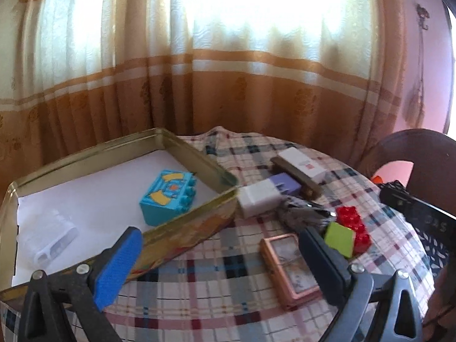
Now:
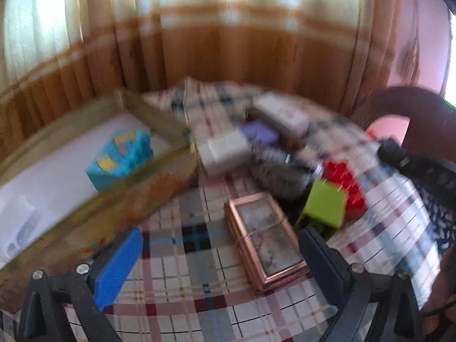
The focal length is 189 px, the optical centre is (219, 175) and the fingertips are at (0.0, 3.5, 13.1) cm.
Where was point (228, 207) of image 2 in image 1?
[264, 242]
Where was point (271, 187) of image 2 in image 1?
[297, 227]
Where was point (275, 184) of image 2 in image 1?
[301, 225]
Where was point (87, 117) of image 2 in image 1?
[126, 149]
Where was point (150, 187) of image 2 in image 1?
[201, 223]
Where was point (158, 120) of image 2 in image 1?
[201, 164]
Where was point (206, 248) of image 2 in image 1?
[245, 275]
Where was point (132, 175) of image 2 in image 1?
[189, 212]
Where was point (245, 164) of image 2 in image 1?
[274, 209]
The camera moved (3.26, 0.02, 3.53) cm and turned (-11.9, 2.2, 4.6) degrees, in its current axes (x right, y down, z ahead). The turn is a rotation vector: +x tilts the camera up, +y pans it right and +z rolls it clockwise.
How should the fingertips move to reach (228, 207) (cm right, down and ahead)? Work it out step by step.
Match in image 1: (264, 242)
Lens distortion: too large to triangulate
Depth by eye ≈ 14.3 cm
Right of the camera = (x - centre x) · depth / focal length = (228 - 219) · 14.3 / 189 = 0.7 cm
Down from the camera = (y - centre y) · depth / focal length = (207 - 175) · 14.3 / 189 = 2.4 cm
Offset = (right, down, depth) - fingertips = (0.7, 2.4, 14.3) - (0.0, 3.5, 13.1) = (0.7, -1.1, 1.2) cm
Between the fingers? maybe
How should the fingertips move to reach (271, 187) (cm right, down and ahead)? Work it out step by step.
Match in image 1: (297, 227)
Lens distortion: too large to triangulate
Depth by eye ≈ 15.1 cm
Right of the camera ≈ 4.3 cm
Down from the camera ≈ 1.0 cm
Offset = (right, down, depth) - fingertips = (4.3, 1.0, 15.1) - (0.0, 3.5, 13.1) = (4.3, -2.5, 2.0) cm
Between the fingers? no
